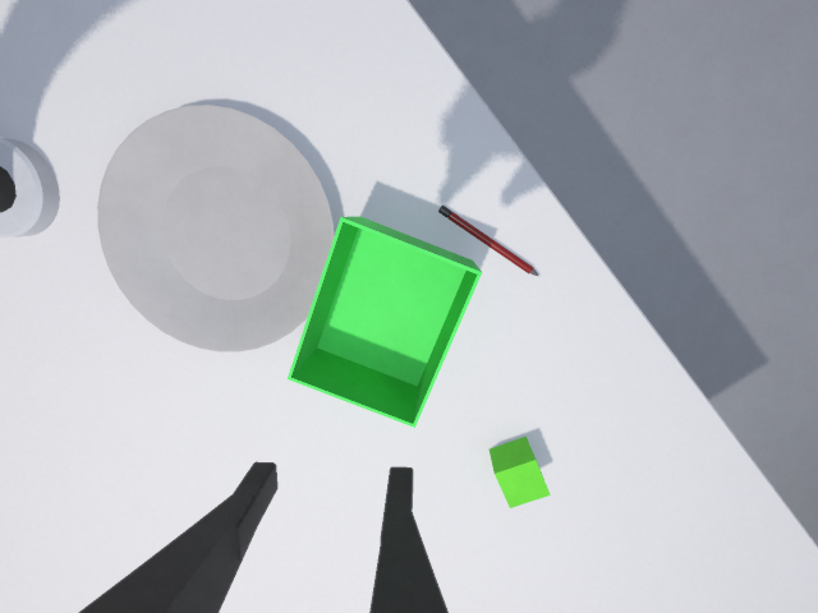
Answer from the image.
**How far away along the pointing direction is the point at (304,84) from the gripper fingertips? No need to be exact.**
0.26 m

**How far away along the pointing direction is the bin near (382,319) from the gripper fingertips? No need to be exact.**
0.25 m

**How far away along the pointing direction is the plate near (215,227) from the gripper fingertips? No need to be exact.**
0.26 m

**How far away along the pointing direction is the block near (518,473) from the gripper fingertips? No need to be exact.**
0.21 m

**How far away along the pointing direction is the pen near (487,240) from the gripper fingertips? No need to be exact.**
0.25 m

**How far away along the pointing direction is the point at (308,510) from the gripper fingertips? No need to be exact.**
0.26 m

